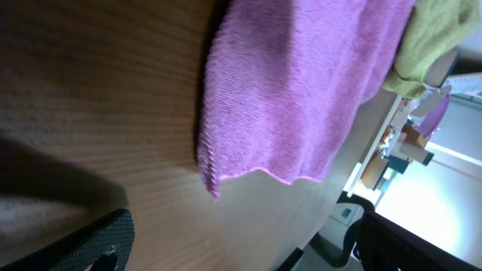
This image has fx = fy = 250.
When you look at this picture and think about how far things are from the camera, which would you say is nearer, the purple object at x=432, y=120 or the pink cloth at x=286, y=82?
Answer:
Looks like the pink cloth.
